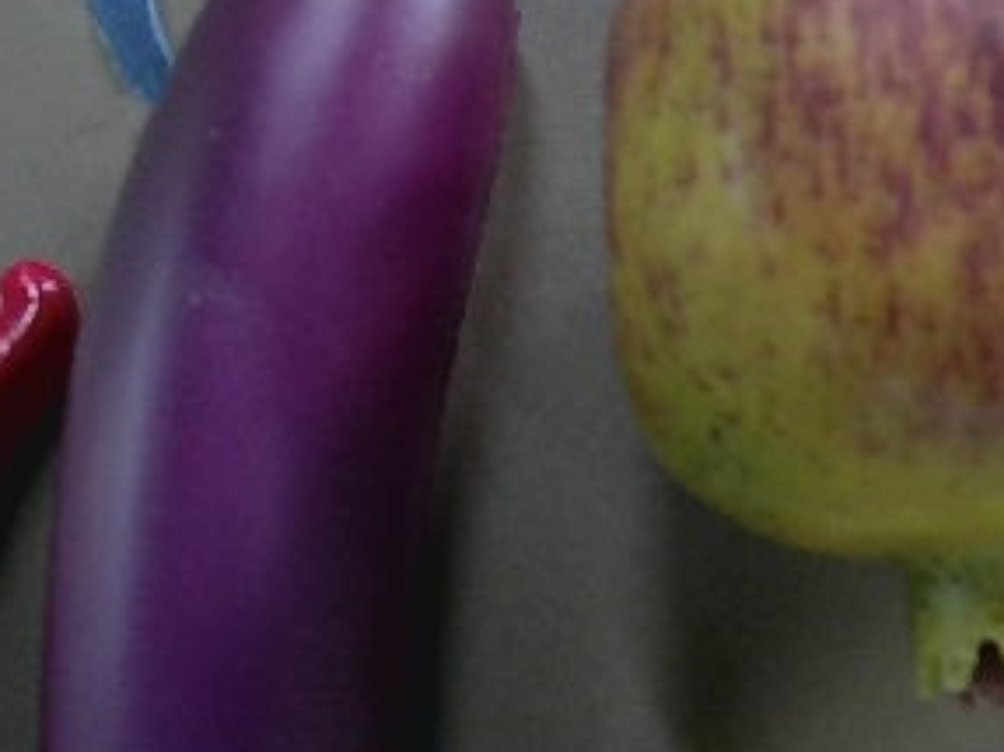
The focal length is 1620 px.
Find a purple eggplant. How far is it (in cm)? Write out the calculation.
Location: (274, 313)
Edges: (59, 508), (424, 546)
Apparent span = √((424 − 59)² + (546 − 508)²) = 367 px
Physical span ≈ 4.1 cm
Depth = focal length × physical span ÷ apparent span = 1620 × 4.1 ÷ 367 = 18.1 cm
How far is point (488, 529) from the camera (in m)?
0.207
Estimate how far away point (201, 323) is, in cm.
17.3
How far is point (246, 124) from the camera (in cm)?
17.7
